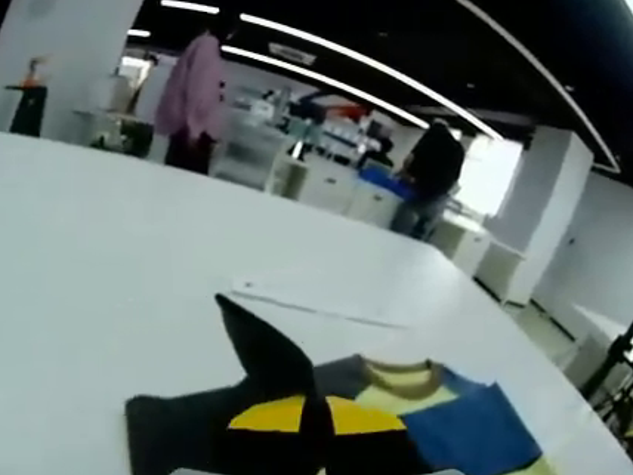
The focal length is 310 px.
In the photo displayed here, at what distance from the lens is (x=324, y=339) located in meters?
0.39

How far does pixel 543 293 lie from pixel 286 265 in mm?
4960

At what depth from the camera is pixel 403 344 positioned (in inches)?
17.20

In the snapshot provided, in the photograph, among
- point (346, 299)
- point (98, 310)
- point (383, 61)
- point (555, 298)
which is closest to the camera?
point (98, 310)

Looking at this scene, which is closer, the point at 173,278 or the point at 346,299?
the point at 173,278

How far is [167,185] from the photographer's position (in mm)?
722

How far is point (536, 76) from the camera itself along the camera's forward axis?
2545 millimetres

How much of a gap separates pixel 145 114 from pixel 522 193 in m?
4.49

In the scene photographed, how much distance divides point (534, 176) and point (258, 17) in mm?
4474

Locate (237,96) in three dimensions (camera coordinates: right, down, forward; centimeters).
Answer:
(-145.7, -264.5, 531.7)

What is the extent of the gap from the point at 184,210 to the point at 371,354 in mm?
468

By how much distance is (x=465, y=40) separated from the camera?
2.74 m

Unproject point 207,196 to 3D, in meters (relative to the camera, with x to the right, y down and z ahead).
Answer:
(-0.272, -0.107, 0.752)

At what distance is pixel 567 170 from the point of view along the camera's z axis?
312.8cm

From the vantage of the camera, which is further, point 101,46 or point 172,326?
point 101,46

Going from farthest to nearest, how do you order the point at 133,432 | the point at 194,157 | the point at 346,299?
the point at 194,157 → the point at 346,299 → the point at 133,432

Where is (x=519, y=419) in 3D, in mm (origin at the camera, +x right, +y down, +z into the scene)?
(280, 240, 306)

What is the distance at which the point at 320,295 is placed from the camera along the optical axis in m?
0.49

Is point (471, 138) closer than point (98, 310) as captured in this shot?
No

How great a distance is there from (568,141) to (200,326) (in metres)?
4.62

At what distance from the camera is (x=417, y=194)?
2.33 m

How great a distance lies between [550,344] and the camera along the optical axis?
2812 mm

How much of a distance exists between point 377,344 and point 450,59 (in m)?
4.28
